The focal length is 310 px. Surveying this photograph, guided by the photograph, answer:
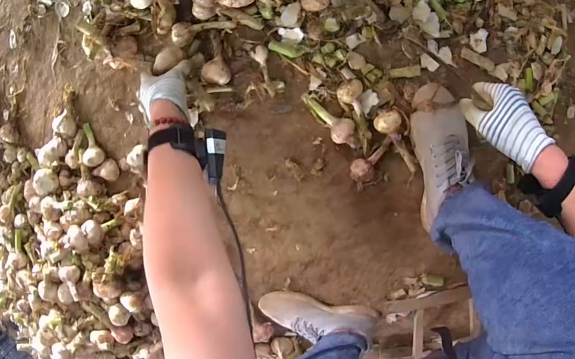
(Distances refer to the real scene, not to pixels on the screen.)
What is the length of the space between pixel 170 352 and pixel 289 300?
1.303 feet

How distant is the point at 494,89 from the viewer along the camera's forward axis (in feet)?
0.960

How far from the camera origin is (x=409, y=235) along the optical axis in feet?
1.746

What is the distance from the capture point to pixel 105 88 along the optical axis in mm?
513

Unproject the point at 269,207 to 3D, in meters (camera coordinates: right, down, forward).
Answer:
(-0.031, 0.050, 0.546)

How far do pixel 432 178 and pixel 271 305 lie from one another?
1.302 ft

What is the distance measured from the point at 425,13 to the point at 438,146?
0.633 ft

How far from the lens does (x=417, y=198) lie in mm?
498

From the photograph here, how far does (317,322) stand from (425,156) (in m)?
0.370

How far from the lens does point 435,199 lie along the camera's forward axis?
16.82 inches

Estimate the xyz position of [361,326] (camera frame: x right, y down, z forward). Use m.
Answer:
(0.154, 0.299, 0.563)

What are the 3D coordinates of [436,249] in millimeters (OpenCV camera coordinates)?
(290, 139, 539)

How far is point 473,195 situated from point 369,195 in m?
0.196

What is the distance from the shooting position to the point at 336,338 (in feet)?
1.706

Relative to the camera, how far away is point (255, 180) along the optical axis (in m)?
0.535

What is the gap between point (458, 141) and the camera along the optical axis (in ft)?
1.336

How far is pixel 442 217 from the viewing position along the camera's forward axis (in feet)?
1.221
